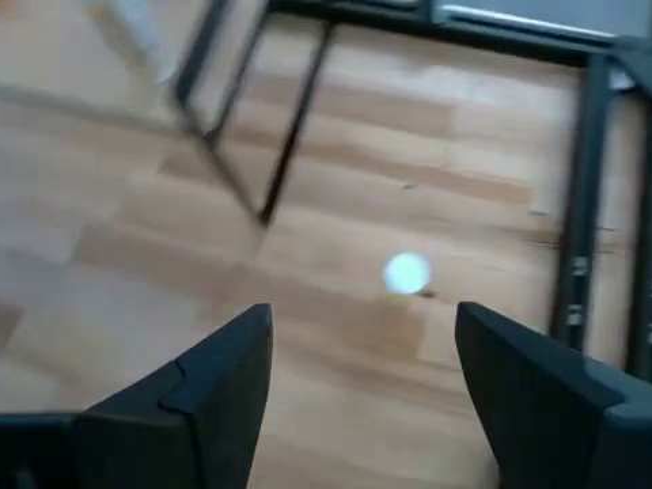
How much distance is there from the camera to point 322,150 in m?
0.376

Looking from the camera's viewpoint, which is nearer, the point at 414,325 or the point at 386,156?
the point at 414,325

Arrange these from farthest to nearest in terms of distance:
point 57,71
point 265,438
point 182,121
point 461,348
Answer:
1. point 265,438
2. point 57,71
3. point 182,121
4. point 461,348

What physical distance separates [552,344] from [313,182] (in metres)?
0.301

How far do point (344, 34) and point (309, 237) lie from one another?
0.652 ft

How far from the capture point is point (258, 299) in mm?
341

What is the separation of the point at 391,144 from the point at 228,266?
0.556 feet

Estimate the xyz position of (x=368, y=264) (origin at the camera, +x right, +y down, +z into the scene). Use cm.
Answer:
(3.3, 1.5, 34.6)

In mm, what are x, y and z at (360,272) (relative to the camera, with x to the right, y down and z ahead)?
(27, 22, 344)

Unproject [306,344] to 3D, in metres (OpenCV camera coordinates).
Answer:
(-0.015, 0.075, 0.330)

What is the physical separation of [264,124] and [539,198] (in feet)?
0.785

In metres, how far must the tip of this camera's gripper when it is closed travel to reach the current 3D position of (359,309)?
0.229

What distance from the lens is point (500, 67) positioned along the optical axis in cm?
39.1

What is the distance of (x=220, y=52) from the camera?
0.214 metres

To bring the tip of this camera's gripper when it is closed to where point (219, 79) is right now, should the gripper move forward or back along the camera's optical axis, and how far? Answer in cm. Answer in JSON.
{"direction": "forward", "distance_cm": 10.5}

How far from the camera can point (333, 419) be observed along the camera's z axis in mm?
314

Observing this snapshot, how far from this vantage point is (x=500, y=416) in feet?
0.277

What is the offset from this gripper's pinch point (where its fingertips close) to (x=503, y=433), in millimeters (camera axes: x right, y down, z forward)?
(23, 18, -25)

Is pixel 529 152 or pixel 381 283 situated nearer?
pixel 381 283

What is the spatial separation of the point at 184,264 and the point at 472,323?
0.295 meters

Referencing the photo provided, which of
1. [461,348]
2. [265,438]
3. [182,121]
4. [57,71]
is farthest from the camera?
[265,438]

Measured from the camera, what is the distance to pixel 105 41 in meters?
0.236

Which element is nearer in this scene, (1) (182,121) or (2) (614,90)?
(1) (182,121)

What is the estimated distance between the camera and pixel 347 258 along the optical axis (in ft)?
1.140

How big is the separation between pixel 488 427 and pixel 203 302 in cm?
28.4

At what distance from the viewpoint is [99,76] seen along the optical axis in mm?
230

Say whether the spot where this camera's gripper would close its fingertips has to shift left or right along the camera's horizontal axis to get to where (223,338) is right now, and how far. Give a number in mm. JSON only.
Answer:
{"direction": "left", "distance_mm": 31}
